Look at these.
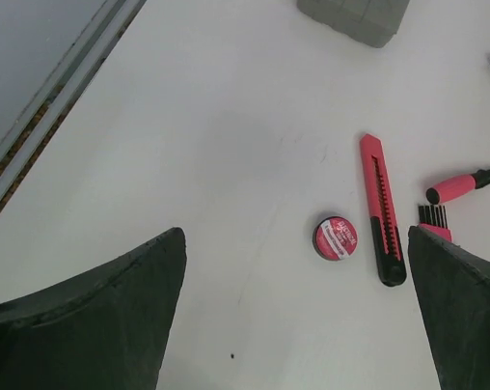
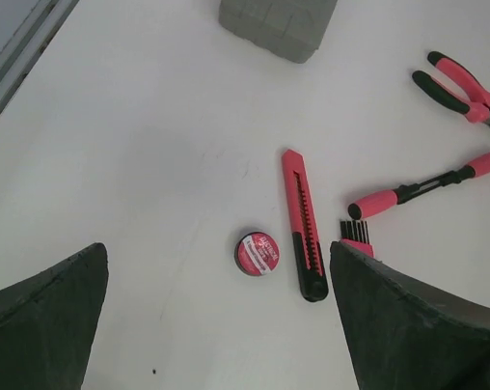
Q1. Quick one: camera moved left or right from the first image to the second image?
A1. right

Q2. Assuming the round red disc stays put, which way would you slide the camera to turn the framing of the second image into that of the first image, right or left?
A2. left

